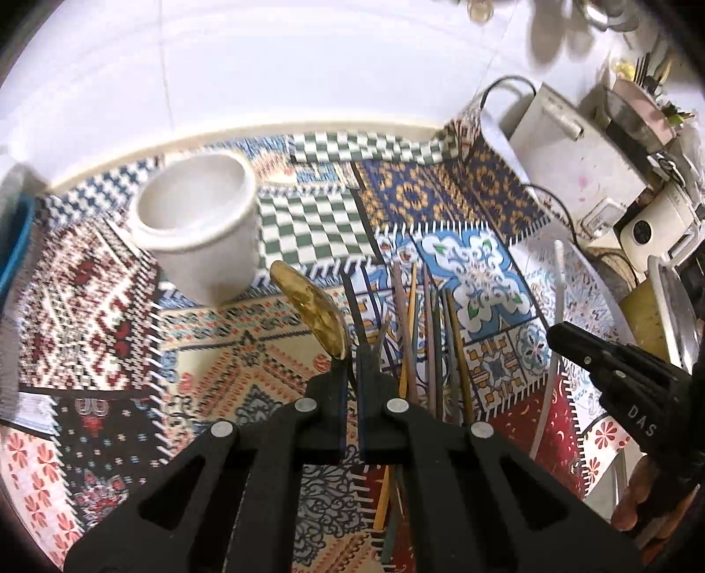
* **lens-to-patchwork-patterned cloth at 131,352 distance:** 16 centimeters
* **the white cup at 203,229 range from camera:** 13 centimeters
* **depth of the gold spoon at 314,308:** 13 centimeters
* **point 329,507 depth (from camera):** 14 centimeters
